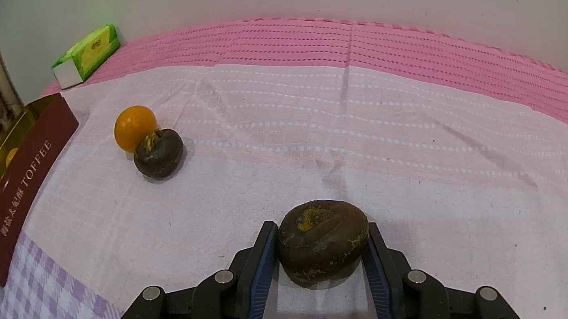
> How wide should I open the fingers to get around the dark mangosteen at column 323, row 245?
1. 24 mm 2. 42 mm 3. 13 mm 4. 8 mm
2.
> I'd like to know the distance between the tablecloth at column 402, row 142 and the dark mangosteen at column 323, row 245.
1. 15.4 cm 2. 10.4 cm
2.
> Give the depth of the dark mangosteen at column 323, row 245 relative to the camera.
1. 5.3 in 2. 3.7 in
2.
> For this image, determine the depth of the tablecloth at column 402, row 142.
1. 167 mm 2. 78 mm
1.
